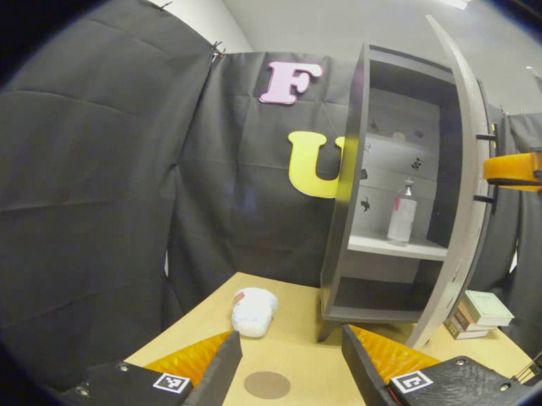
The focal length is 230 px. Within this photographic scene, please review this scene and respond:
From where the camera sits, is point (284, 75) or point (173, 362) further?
point (284, 75)

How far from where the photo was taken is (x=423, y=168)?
71.5 centimetres

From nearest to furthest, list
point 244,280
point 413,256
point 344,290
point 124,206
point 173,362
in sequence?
point 173,362
point 413,256
point 344,290
point 124,206
point 244,280

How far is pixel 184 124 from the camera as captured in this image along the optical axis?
1.078 meters

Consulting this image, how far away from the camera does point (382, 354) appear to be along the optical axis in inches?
3.40

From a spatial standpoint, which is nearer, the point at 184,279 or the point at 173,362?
the point at 173,362

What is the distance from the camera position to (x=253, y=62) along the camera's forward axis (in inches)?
43.96

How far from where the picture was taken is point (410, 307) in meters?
0.516

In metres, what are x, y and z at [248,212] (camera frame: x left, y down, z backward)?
(0.106, 0.052, -1.049)

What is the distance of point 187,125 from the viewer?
1.095m

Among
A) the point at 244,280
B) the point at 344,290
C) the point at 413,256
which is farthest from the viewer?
the point at 244,280

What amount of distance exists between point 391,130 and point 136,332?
152.4cm

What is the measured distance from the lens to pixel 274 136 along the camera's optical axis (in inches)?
40.93

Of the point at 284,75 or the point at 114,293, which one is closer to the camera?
the point at 114,293

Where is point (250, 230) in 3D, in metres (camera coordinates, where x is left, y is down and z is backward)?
(0.098, 0.146, -1.051)

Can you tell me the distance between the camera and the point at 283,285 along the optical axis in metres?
0.972

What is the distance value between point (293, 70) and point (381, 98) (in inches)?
23.49

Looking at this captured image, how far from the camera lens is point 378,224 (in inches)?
30.08

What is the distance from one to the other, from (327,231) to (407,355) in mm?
921

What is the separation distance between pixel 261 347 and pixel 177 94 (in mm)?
1313

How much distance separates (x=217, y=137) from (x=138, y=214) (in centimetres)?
56.9

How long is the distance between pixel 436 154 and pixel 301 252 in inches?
30.75

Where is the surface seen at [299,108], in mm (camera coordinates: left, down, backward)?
(-135, -549, -1038)
